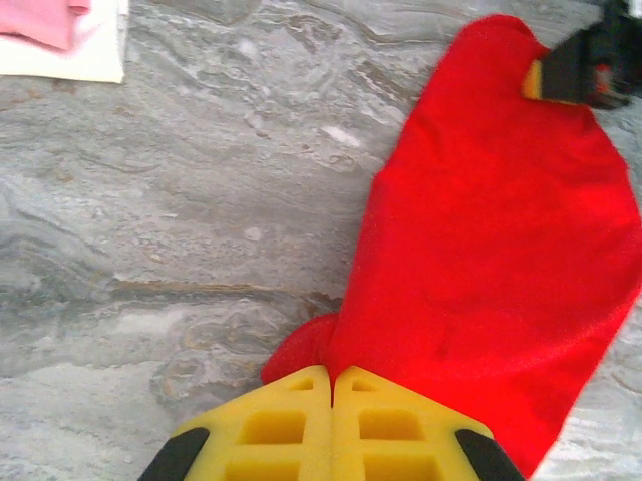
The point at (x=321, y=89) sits three hundred thirty-one millimetres from the camera.
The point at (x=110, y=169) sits two hundred fifty-two millimetres from the camera.
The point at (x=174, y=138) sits two hundred seventy-four millimetres from the camera.
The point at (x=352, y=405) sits seventy-one millimetres from the camera.
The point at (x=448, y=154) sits three hundred thirty millimetres from the camera.
